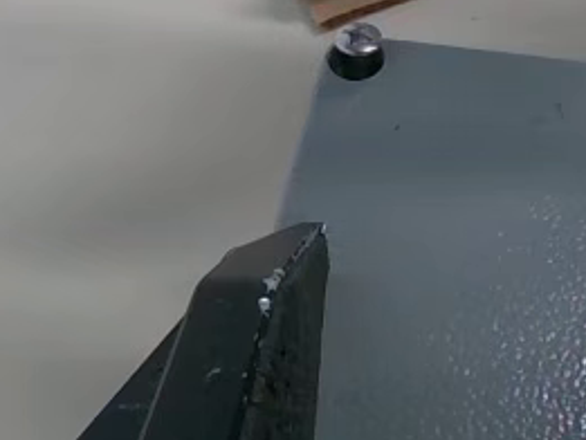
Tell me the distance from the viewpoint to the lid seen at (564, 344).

Depth: 9.1 centimetres.

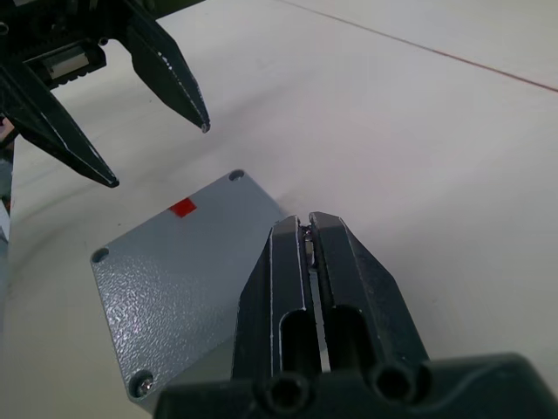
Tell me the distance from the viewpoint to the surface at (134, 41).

Depth: 14.9 centimetres.

